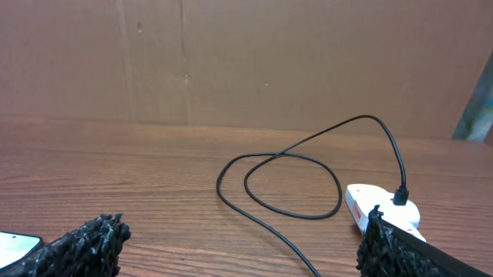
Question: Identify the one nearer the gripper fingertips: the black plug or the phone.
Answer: black plug

